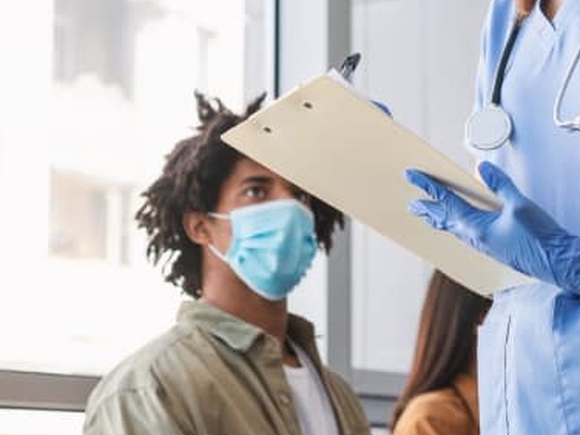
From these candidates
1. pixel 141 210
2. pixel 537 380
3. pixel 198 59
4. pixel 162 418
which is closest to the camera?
pixel 537 380

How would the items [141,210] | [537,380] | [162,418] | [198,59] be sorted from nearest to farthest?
[537,380], [162,418], [141,210], [198,59]

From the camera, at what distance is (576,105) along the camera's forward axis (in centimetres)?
144

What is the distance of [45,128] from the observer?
3.28 m

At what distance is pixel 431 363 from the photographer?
310 cm

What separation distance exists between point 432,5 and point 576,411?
3.11m

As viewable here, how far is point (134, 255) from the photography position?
11.6 ft

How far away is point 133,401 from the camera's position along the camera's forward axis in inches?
107

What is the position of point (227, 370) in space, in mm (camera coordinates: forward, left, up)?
(2824, 98, -242)

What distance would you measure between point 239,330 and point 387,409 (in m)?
1.38

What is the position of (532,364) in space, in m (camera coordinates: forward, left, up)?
(1.45, -0.20, -0.12)

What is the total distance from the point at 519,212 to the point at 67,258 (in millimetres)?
2015

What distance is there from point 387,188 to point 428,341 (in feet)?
5.05

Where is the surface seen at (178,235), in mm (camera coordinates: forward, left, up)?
(3097, 193, -31)

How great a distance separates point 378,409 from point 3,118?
1.39 m

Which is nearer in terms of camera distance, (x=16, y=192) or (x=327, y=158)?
(x=327, y=158)

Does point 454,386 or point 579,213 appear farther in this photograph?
point 454,386

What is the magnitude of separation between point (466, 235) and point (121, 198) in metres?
2.08

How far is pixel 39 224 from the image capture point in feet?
10.7

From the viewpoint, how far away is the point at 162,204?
3098mm

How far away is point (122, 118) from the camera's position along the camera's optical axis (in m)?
3.52

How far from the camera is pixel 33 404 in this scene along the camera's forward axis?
3.09 meters

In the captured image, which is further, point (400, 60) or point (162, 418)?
point (400, 60)
